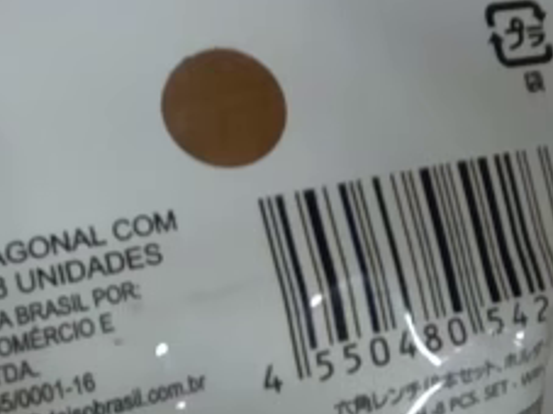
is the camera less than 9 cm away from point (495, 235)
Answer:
Yes
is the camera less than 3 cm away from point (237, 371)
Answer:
No
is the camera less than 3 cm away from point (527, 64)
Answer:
No
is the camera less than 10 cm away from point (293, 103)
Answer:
Yes
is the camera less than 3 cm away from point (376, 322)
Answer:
No
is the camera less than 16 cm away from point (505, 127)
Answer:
Yes
